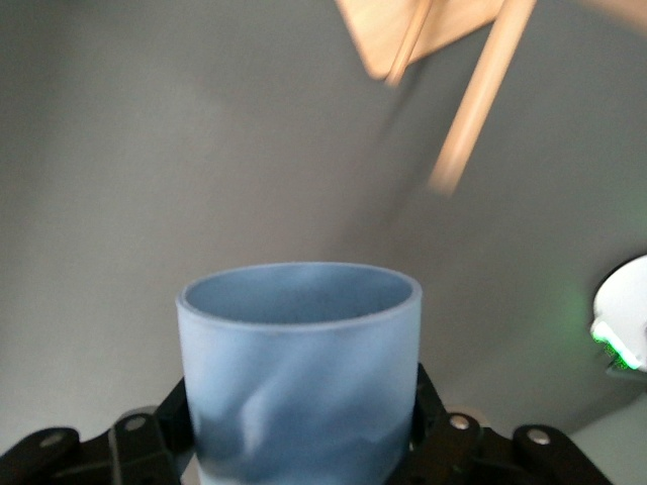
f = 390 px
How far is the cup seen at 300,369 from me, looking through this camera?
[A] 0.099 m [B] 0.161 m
[A] 0.099 m
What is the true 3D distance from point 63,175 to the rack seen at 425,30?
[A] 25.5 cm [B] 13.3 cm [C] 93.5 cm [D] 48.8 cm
[D] 48.8 cm
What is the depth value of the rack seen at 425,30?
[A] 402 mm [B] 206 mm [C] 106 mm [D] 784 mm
[A] 402 mm
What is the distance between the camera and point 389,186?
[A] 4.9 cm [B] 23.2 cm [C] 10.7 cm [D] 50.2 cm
[D] 50.2 cm
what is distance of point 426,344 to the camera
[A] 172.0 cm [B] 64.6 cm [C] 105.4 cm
[B] 64.6 cm
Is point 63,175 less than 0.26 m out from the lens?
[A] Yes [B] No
[B] No
